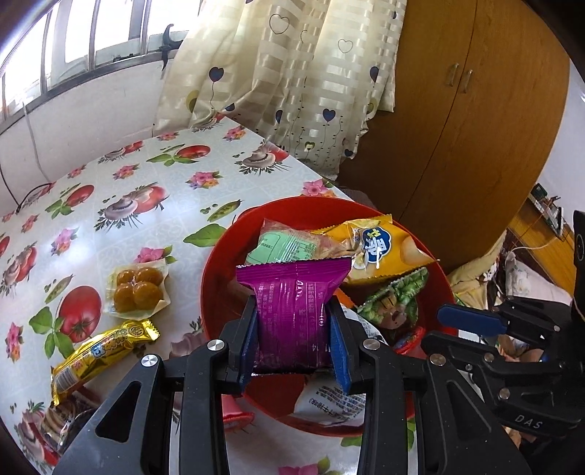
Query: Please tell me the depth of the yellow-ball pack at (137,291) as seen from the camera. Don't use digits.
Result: sixteen centimetres
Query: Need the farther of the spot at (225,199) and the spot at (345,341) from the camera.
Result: the spot at (225,199)
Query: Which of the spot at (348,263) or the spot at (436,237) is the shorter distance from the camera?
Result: the spot at (348,263)
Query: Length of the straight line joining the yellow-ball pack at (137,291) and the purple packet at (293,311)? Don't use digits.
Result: fifteen centimetres
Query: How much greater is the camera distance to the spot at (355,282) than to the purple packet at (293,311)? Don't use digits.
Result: seven centimetres
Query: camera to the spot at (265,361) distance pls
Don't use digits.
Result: nine centimetres
